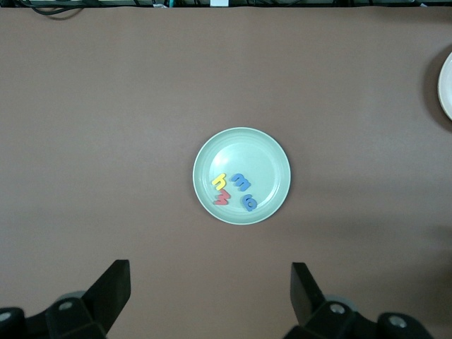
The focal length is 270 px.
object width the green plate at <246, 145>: 20.2 cm
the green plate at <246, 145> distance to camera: 57.6 cm
